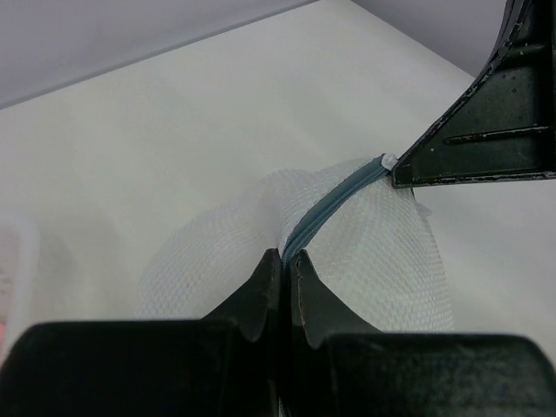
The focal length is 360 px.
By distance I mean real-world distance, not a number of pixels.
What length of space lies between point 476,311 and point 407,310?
273 mm

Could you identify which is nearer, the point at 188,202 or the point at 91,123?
the point at 188,202

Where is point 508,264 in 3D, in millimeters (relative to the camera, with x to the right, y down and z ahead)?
(270, 66, 410)

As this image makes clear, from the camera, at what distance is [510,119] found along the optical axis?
0.18 meters

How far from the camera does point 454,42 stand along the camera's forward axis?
662 millimetres

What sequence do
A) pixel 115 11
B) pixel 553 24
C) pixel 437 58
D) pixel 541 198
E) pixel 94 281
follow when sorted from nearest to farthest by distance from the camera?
pixel 553 24 → pixel 94 281 → pixel 541 198 → pixel 115 11 → pixel 437 58

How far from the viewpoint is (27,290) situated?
9.57 inches

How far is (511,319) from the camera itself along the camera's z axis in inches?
14.66

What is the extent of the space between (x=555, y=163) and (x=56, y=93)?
571mm

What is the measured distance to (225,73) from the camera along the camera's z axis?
0.56 meters

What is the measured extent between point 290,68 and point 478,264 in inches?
15.87

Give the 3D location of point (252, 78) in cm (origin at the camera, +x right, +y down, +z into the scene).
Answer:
(-3.9, -20.3, 56.0)

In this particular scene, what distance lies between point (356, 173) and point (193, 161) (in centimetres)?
29.9

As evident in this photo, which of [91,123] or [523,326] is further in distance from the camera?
[91,123]

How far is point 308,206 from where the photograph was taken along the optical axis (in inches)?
6.65

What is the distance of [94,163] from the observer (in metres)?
0.44

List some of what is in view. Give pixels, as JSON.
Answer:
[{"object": "grey-blue zipper band", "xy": [339, 196]}]

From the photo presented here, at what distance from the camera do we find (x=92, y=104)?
496 millimetres
